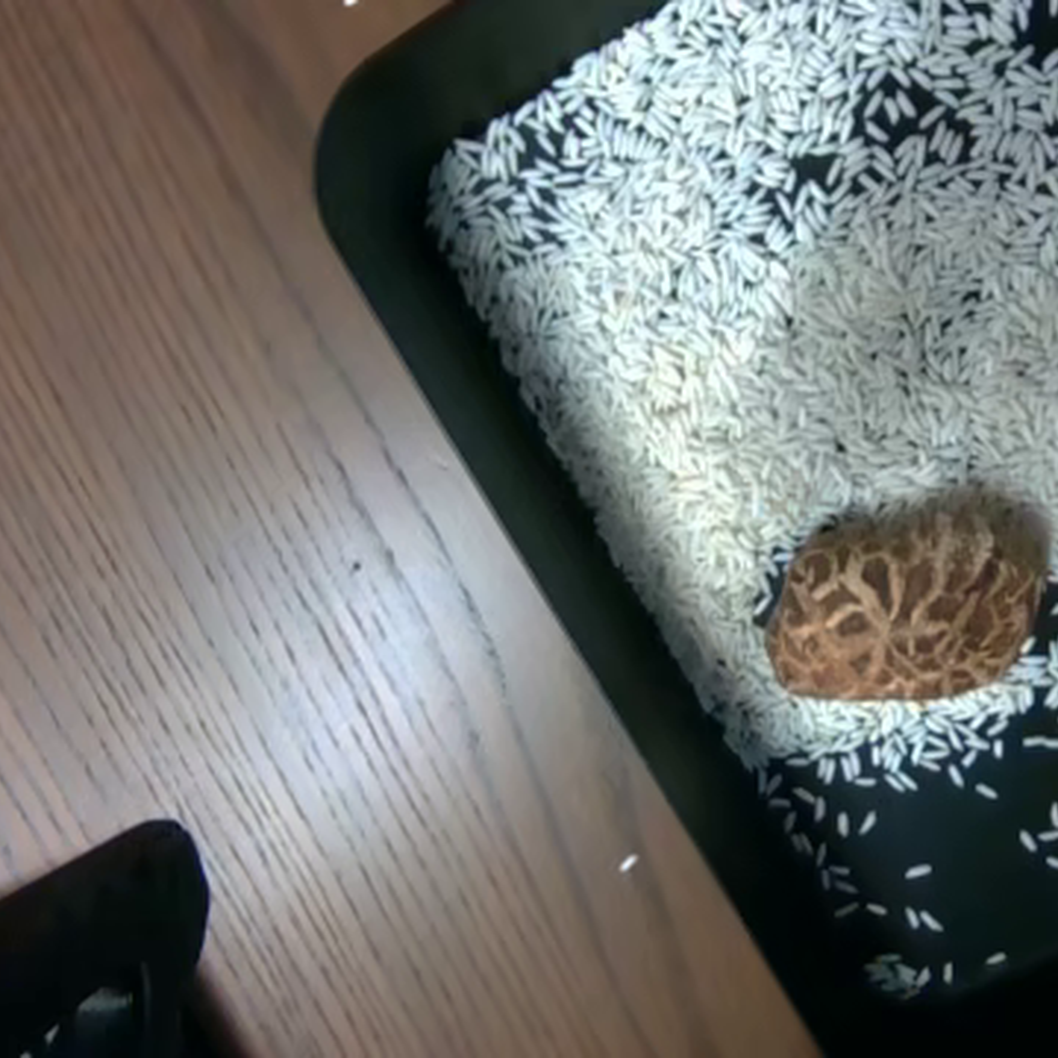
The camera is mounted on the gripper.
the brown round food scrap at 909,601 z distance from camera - 0.207 metres
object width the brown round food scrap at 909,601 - 0.044 metres
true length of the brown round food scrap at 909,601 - 0.065 metres
